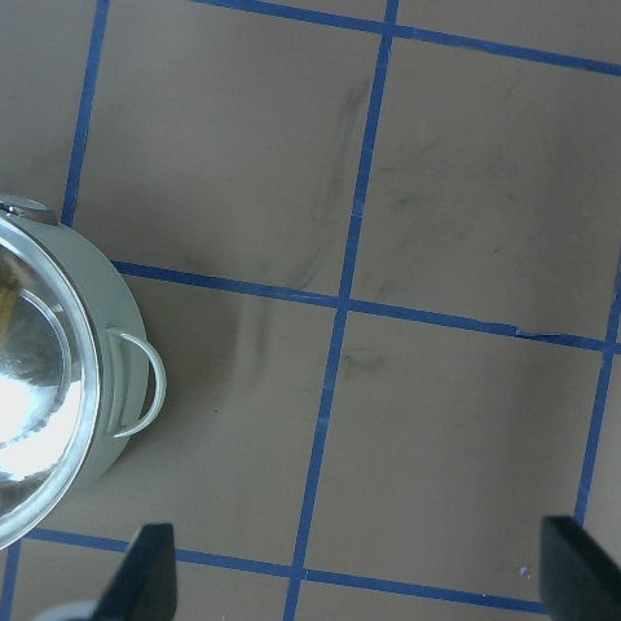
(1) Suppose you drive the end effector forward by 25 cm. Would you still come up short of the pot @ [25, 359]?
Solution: Yes.
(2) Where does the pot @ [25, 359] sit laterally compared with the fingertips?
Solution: Left 23.4 cm.
